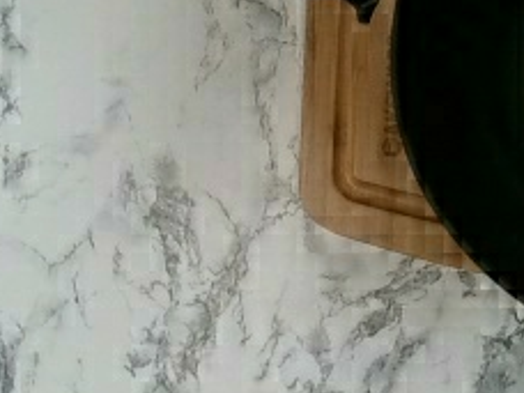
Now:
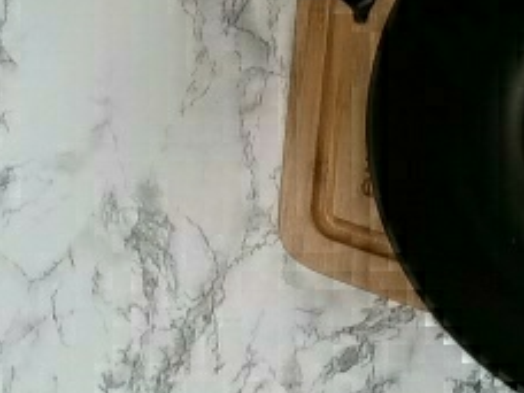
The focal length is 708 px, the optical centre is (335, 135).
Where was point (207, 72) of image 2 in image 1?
[220, 46]
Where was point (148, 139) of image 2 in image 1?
[163, 116]
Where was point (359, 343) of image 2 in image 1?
[386, 306]
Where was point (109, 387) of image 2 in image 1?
[134, 366]
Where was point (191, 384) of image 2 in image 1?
[218, 358]
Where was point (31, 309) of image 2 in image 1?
[52, 293]
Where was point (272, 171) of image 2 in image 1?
[290, 140]
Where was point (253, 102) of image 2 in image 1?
[268, 73]
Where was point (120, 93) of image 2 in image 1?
[133, 72]
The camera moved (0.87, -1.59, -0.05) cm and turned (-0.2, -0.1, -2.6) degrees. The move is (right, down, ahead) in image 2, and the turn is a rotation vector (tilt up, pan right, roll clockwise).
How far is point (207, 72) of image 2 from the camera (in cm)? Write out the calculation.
In image 1: (220, 46)
Lens distortion: small
Corrected for the turn = (220, 46) rotated by (0.2, 0.1, 2.6) degrees = (225, 38)
Shift in y = 38 - 72 = -34 px
Pixels from centre = 38 - 135 = -97 px
Depth = (focal length × move down - pixels from centre × move ahead) / shift = (708 × (-1.59) - (-97) × (-0.05)) / (-34) = (-1125.72 - 4.85) / (-34) = -1130.57 / (-34) = 33.3 cm
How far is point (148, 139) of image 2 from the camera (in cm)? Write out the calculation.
In image 1: (163, 116)
Lens distortion: small
Corrected for the turn = (163, 116) rotated by (0.2, 0.1, 2.6) degrees = (165, 106)
Shift in y = 106 - 139 = -33 px
Pixels from centre = 106 - 135 = -29 px
Depth = (focal length × move down - pixels from centre × move ahead) / shift = (708 × (-1.59) - (-29) × (-0.05)) / (-33) = (-1125.72 - 1.45) / (-33) = -1127.17 / (-33) = 34.2 cm
